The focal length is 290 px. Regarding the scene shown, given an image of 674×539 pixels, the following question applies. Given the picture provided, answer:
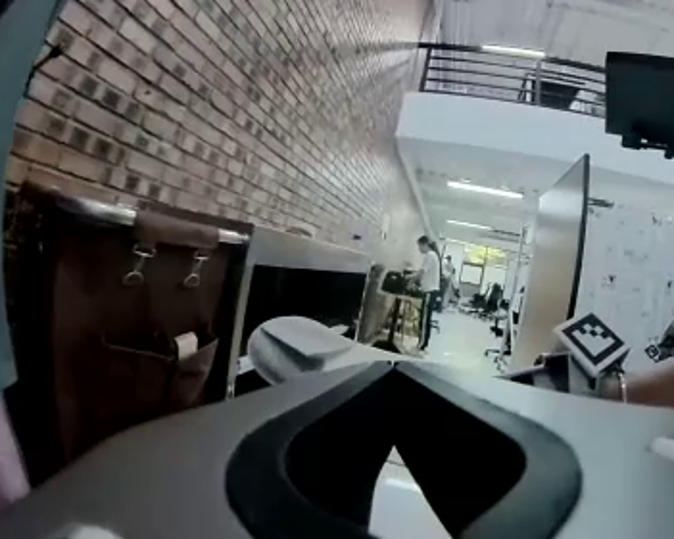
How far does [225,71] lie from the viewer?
867 millimetres

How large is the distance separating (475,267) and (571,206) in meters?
4.27

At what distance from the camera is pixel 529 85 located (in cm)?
258.3

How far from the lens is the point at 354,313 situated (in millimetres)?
1247

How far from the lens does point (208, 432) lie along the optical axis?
68 millimetres

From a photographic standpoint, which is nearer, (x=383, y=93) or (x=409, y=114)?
(x=383, y=93)

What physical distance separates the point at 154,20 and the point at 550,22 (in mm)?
5270

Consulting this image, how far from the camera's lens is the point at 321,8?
3.822 ft

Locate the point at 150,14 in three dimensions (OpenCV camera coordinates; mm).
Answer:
(-543, -652, 550)

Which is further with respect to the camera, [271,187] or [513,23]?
[513,23]

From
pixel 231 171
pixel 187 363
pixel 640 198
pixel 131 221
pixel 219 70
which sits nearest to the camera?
pixel 131 221

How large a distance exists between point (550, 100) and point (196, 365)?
3.93 m

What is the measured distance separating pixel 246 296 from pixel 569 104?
12.804ft

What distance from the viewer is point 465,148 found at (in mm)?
2716

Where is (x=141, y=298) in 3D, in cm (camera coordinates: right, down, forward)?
(-28.5, 4.9, 39.9)

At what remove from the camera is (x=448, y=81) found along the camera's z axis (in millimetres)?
2910

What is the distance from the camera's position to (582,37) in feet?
8.57
